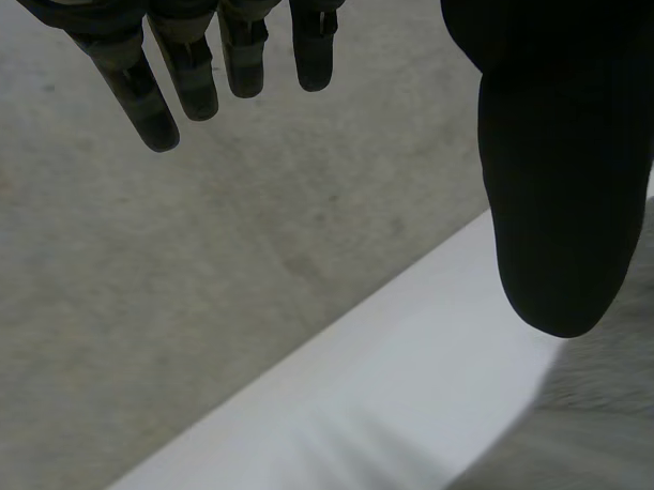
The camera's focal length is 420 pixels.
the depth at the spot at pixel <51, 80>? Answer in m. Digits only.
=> 0.556
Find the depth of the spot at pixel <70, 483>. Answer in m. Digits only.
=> 0.535
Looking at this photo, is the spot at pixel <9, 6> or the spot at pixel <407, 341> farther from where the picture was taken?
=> spot at pixel <9, 6>
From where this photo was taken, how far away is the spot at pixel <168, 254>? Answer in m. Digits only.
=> 0.592
